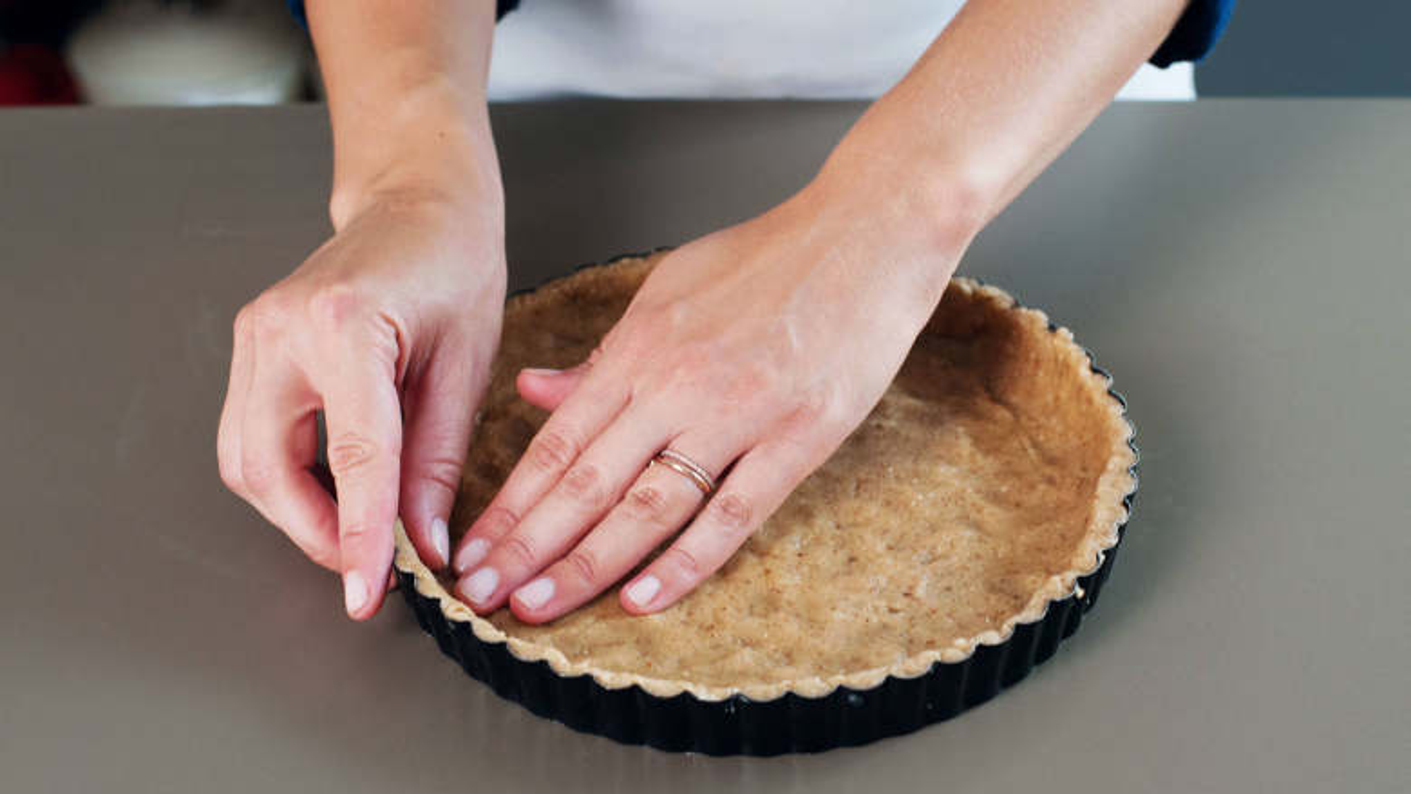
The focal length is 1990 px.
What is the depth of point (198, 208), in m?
0.86
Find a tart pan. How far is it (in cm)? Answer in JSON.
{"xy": [785, 709], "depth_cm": 57.7}
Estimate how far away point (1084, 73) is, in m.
0.69
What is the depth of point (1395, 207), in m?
0.82
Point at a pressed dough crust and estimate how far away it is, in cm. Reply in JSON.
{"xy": [858, 525], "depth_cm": 67.2}
